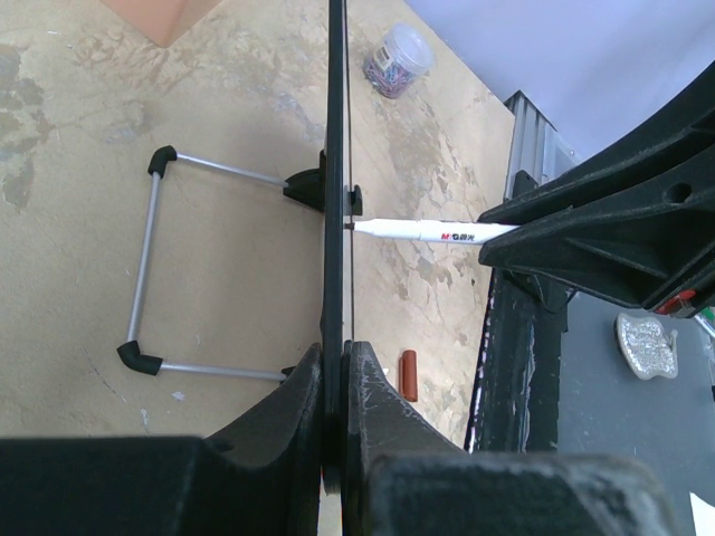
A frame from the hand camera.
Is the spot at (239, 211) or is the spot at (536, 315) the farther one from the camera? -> the spot at (536, 315)
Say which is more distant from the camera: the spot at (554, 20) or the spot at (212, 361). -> the spot at (554, 20)
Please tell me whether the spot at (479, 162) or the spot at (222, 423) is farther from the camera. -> the spot at (479, 162)
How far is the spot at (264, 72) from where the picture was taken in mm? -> 442 mm
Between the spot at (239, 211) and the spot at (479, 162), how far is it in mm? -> 365 mm
